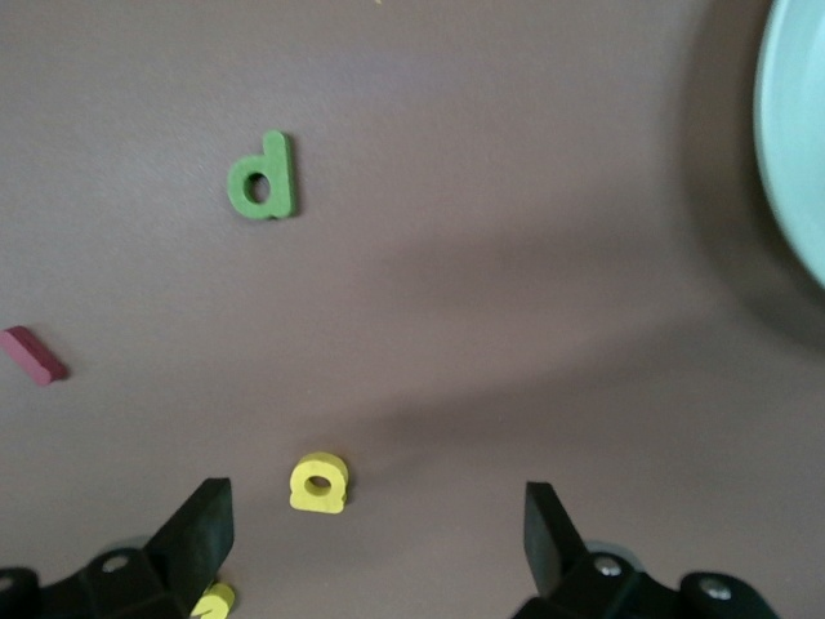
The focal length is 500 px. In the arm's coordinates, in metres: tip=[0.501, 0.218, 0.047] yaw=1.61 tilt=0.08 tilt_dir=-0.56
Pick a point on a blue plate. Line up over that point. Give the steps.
Blue plate: at (789, 119)
Where the gripper would land: (395, 425)
Error right in the picture ≈ 0.144 m
Error up in the picture ≈ 0.122 m
Picture right, in the arm's axes = (cos(yaw), sin(yaw)) = (cos(1.61), sin(1.61)) = (-0.039, 0.999)
Picture up, in the arm's axes = (-sin(yaw), cos(yaw)) = (-0.999, -0.039)
Move = error right × picture right + error up × picture up = 0.144 × (-0.039, 0.999) + 0.122 × (-0.999, -0.039) = (-0.127, 0.139) m
Goal = tip + move = (0.501, 0.218) + (-0.127, 0.139) = (0.374, 0.357) m
Distance to move = √((-0.127)² + 0.139²) = 0.188 m
Lined up to begin with (within 0.02 m)? 0.188 ≥ 0.02, so no
